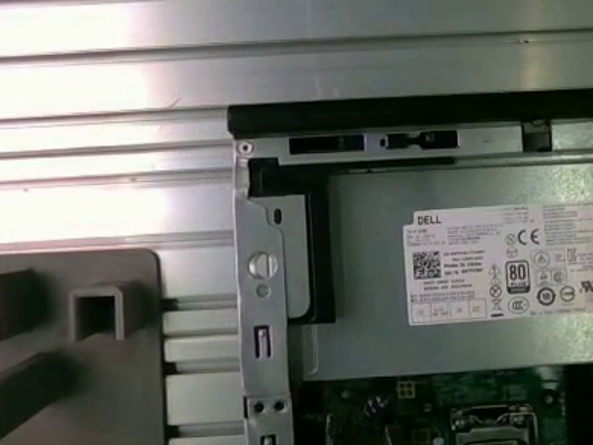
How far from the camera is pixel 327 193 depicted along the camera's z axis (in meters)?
0.213

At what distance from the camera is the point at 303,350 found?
223 mm

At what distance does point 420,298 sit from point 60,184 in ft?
0.852

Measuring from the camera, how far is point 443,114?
0.211m

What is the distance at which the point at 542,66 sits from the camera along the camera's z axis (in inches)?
14.88

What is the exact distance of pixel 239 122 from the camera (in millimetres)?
210

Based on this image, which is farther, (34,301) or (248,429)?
(34,301)

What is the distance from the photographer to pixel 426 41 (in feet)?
1.245

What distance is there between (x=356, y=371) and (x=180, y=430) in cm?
20.2

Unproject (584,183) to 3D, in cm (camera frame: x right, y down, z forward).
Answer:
(10.8, -1.5, 22.1)

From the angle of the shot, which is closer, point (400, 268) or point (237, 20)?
point (400, 268)

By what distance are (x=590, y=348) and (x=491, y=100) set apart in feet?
0.329

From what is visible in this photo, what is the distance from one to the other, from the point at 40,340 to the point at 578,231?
0.315m

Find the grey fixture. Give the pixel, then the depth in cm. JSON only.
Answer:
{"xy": [2, 394], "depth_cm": 30.9}

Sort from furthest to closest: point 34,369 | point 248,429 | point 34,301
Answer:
point 34,301 > point 34,369 > point 248,429

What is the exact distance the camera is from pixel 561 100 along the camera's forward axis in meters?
0.210

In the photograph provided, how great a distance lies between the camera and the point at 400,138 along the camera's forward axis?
212 mm

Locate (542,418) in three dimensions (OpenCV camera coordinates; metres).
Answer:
(0.149, 0.119, 0.360)
